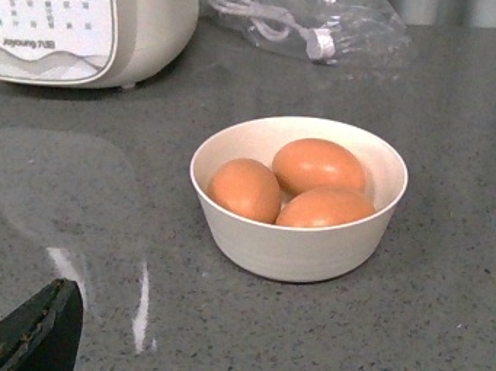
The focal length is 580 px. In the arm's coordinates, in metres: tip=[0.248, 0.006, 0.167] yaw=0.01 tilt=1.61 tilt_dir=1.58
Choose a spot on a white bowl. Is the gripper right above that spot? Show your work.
White bowl: at (294, 246)
Where the gripper would land: below the image
Error right in the image ≈ 0.008 m
Error up in the image ≈ 0.155 m
Image right, in the arm's axes = (cos(yaw), sin(yaw)) = (cos(0.01), sin(0.01)) = (1.000, 0.010)
Image up, in the arm's axes = (-sin(yaw), cos(yaw)) = (-0.010, 1.000)
Move = error right × image right + error up × image up = 0.008 × (1.000, 0.010) + 0.155 × (-0.010, 1.000) = (0.006, 0.155) m
Target = tip + move = (0.248, 0.006) + (0.006, 0.155) = (0.254, 0.161) m
Length of the move = √(0.006² + 0.155²) = 0.155 m
Lined up (within 0.02 m)? 0.155 ≥ 0.02, so no
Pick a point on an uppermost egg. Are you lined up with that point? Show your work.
Uppermost egg: at (319, 163)
Where the gripper would land: below the image
Error right in the image ≈ 0.025 m
Error up in the image ≈ 0.227 m
Image right, in the arm's axes = (cos(yaw), sin(yaw)) = (cos(0.01), sin(0.01)) = (1.000, 0.010)
Image up, in the arm's axes = (-sin(yaw), cos(yaw)) = (-0.010, 1.000)
Move = error right × image right + error up × image up = 0.025 × (1.000, 0.010) + 0.227 × (-0.010, 1.000) = (0.023, 0.227) m
Target = tip + move = (0.248, 0.006) + (0.023, 0.227) = (0.271, 0.233) m
Length of the move = √(0.023² + 0.227²) = 0.228 m
Lined up (within 0.02 m)? 0.228 ≥ 0.02, so no
